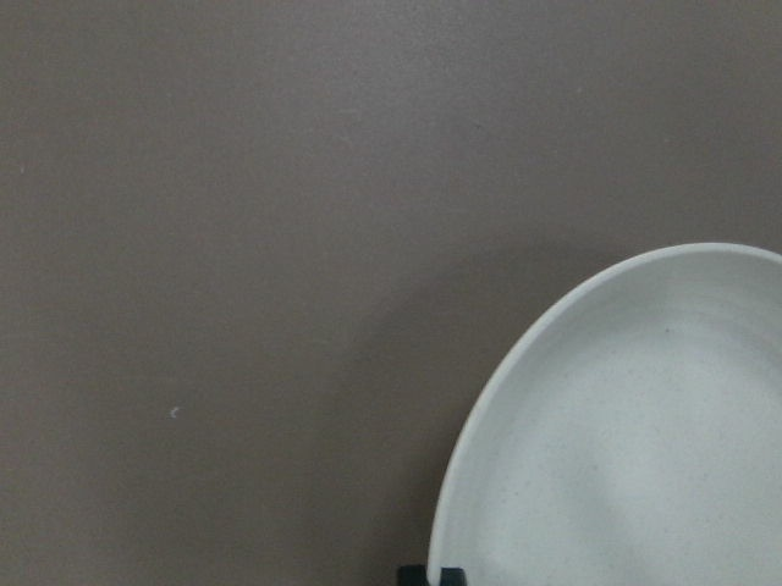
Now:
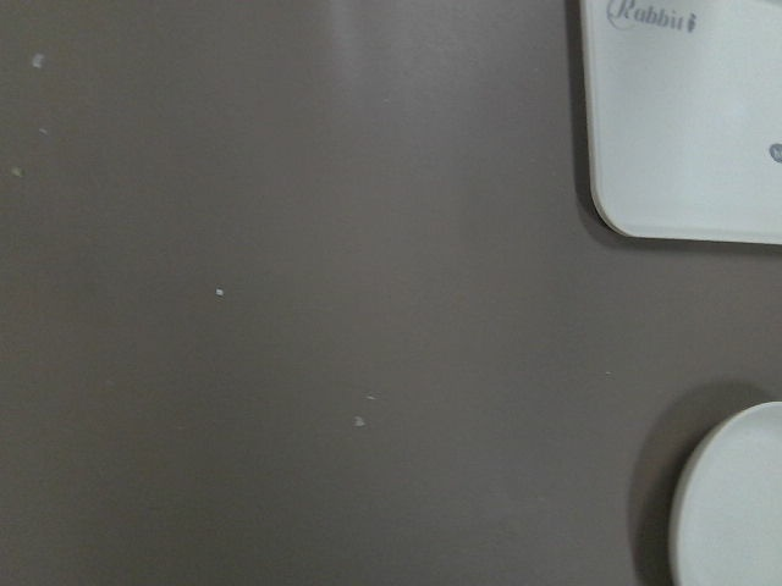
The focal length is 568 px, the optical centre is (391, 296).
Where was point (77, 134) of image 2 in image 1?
out of view
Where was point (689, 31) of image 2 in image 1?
out of view
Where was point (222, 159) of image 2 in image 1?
out of view
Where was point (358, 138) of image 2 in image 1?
out of view
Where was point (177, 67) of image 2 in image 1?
out of view
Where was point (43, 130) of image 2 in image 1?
out of view
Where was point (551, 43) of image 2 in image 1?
out of view
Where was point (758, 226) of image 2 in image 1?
out of view
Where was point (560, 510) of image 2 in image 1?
out of view
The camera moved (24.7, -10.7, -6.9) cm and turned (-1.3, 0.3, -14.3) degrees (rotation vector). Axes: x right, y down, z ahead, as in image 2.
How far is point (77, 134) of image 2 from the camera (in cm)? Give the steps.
Same point in image 1: out of view, so can't triangulate
Depth by eye ≈ 29.5 cm
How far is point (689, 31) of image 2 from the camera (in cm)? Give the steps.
Same point in image 1: out of view, so can't triangulate
Depth by eye ≈ 44.4 cm
